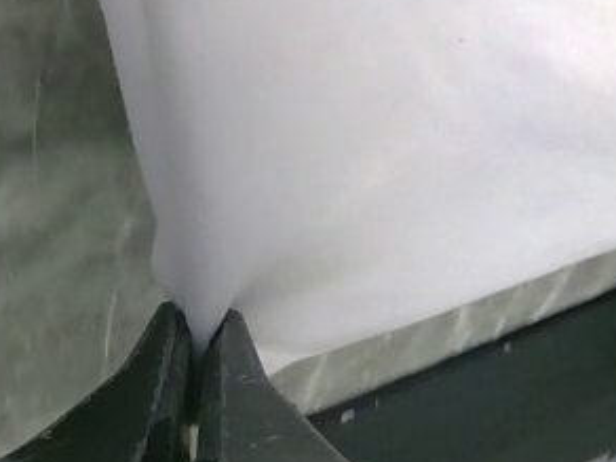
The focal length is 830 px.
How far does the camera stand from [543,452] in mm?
408

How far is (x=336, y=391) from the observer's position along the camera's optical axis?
29.6 centimetres

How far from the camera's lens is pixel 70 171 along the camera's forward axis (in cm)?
19.2

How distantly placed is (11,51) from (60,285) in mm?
64

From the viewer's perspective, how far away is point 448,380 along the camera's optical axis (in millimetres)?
330

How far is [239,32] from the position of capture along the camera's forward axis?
0.170 metres

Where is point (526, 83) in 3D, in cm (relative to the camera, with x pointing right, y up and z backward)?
(5.3, 3.6, -20.8)

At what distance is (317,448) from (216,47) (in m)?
0.104

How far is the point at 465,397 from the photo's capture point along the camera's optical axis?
0.343 m

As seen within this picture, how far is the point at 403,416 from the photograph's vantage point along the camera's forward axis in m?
0.325

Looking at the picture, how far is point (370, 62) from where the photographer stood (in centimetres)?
18.7

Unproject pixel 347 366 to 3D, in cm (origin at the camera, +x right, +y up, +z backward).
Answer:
(1.3, -4.7, -29.1)

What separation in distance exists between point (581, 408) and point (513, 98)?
0.245 metres

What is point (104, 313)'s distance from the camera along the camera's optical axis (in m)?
0.219

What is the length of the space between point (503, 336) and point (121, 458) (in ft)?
0.913

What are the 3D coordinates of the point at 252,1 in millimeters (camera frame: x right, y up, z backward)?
(-12, 48, -170)

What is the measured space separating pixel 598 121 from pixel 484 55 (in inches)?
1.65

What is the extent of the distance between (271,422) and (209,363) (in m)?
0.025
